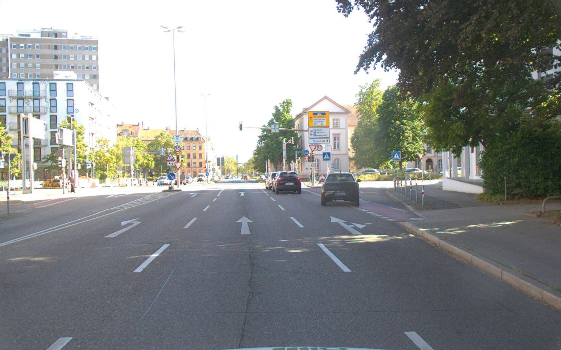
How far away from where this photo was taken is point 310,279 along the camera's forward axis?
22.6 feet

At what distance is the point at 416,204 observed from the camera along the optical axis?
2098 cm

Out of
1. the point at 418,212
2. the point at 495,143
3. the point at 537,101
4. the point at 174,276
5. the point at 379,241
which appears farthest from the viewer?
the point at 495,143

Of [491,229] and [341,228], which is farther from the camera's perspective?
[341,228]

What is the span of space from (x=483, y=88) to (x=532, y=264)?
10.6 m

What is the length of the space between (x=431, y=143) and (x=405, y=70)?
40.1 feet

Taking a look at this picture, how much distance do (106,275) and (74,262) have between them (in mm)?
1596

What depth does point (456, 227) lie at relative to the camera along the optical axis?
484 inches

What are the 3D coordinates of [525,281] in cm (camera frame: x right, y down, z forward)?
(328, 142, 644)

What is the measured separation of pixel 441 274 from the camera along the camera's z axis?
23.7 feet

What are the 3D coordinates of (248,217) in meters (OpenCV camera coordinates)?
(-1.25, 1.49, 16.15)

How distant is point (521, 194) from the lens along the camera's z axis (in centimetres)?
1980

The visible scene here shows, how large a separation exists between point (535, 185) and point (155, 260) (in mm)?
15605

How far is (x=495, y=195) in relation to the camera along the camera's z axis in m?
19.9

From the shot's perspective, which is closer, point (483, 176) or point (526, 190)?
point (526, 190)

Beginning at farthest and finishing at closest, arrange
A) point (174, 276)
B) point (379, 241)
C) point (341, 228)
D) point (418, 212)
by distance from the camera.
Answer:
1. point (418, 212)
2. point (341, 228)
3. point (379, 241)
4. point (174, 276)

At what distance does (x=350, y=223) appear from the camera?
14.4 m

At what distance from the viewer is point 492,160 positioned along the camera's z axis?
1968cm

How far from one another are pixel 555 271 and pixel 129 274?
20.8ft

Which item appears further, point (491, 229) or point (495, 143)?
point (495, 143)

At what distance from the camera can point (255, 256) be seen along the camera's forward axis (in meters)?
8.71

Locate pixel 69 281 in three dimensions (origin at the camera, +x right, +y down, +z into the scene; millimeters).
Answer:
(-3130, 1513, 6849)

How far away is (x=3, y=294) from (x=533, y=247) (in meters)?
8.67
